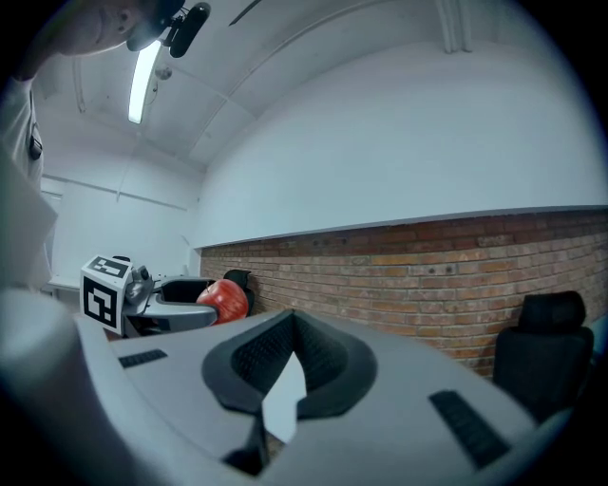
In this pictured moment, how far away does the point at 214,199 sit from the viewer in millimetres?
1741

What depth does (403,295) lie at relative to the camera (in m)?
0.588

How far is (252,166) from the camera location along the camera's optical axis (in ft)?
4.156

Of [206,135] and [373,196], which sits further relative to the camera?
[206,135]

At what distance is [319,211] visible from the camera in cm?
77.0

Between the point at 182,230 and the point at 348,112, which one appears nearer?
the point at 348,112

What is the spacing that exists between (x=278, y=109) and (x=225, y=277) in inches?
71.49

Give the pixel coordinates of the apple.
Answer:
[224, 298]

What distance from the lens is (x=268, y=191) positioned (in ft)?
3.448

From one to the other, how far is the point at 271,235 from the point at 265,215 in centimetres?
16.7

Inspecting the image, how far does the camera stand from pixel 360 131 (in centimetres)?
68.4

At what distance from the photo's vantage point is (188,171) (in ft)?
7.057

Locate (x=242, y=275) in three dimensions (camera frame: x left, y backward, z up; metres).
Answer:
(0.480, -1.093, -0.275)

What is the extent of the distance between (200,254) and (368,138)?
2.734 metres

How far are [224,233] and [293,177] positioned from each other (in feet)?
3.121

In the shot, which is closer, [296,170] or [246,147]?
[296,170]

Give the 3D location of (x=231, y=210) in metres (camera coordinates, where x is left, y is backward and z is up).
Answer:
(0.728, -1.371, 0.323)

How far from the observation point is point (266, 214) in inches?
40.30
